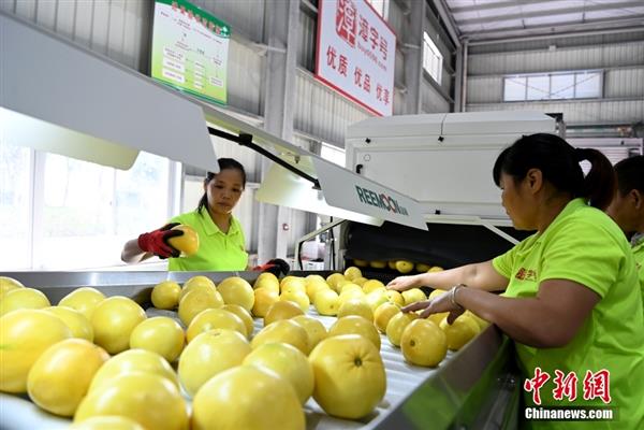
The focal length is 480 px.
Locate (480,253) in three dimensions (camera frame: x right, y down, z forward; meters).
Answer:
(1.01, 0.24, 3.09)

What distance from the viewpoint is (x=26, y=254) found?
3.67 metres

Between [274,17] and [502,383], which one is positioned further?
[274,17]

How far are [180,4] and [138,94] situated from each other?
163 inches

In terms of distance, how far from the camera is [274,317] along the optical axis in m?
1.35

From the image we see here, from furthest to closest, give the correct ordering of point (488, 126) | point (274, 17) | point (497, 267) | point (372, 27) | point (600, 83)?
point (600, 83)
point (372, 27)
point (274, 17)
point (488, 126)
point (497, 267)

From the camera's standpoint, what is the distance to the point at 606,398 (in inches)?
54.3

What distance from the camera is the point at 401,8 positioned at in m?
10.4

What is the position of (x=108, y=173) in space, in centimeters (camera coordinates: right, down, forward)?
(-191, -37, 435)

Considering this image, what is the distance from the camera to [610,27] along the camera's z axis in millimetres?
11898

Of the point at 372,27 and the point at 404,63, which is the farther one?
the point at 404,63

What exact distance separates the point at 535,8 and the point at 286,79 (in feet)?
27.3

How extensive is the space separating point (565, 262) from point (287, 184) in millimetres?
950

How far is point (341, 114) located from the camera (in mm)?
8234

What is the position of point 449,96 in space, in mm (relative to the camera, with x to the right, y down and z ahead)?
(3598, -3355, 13703)

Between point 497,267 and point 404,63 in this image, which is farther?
point 404,63

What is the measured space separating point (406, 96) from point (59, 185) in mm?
8112

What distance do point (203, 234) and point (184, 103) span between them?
1686mm

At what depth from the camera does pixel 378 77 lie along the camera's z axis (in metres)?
8.45

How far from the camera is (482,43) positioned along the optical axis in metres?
13.7

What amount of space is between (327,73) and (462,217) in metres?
4.32

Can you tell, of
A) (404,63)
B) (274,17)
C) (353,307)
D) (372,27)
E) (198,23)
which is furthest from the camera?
(404,63)

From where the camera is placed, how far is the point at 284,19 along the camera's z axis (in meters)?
5.84
